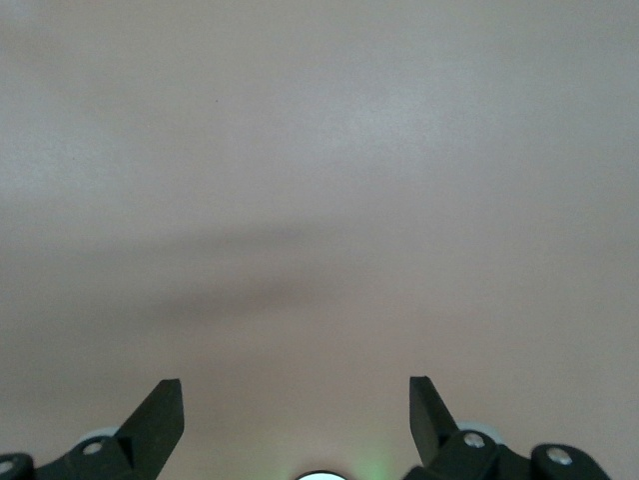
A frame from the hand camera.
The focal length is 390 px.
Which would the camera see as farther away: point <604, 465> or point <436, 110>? Point <604, 465>.
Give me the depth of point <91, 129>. Around 607 millimeters.
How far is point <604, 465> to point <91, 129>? Around 1069 millimeters.
